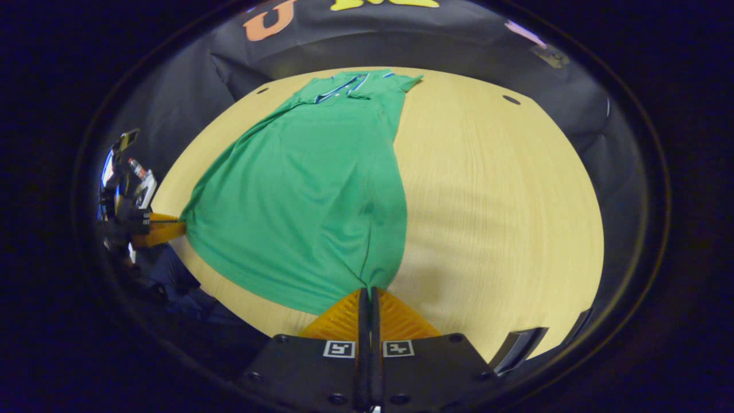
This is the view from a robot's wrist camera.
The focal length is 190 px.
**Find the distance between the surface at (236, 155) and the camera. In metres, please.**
It's 0.249 metres away.

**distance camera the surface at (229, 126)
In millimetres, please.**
The surface at (229, 126) sits about 349 millimetres away.

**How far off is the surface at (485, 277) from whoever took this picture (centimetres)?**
The camera is 13.0 centimetres from the surface at (485, 277).

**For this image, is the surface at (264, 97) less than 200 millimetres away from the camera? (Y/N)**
N

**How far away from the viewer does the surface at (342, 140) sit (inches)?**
Looks like 9.1 inches.

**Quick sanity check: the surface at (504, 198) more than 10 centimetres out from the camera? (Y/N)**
Y

